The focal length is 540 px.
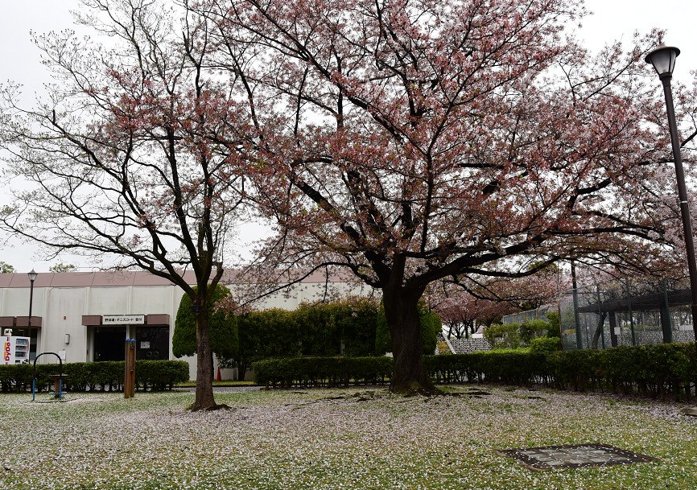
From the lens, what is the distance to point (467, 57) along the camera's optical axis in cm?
997

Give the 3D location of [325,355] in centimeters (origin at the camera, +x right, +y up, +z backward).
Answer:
(-103, -493, -2409)

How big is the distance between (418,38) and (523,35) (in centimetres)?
190

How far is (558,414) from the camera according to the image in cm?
938

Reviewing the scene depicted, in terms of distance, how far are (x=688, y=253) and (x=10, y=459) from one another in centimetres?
973

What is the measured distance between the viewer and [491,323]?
37.9 m

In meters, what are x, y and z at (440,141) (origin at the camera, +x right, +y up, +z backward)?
(1.59, 1.79, -9.44)

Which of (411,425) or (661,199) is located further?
(661,199)

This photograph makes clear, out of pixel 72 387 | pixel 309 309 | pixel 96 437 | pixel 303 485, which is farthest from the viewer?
pixel 309 309

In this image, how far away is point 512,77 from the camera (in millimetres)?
9650

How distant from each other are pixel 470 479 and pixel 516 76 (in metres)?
7.25

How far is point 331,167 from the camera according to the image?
1216 centimetres

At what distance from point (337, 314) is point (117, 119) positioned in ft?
48.1

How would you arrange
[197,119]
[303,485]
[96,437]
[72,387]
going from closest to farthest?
1. [303,485]
2. [96,437]
3. [197,119]
4. [72,387]

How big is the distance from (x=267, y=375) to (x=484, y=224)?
12.0m

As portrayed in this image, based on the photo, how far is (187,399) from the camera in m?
14.8

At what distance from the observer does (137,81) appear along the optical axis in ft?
36.6

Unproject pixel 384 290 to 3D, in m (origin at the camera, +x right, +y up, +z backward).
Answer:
(0.94, -1.18, -14.20)

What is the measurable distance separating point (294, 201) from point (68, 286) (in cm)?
2338

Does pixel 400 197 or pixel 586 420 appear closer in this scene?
pixel 586 420

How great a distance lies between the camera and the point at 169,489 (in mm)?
4702

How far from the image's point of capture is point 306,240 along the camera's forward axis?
11.7m
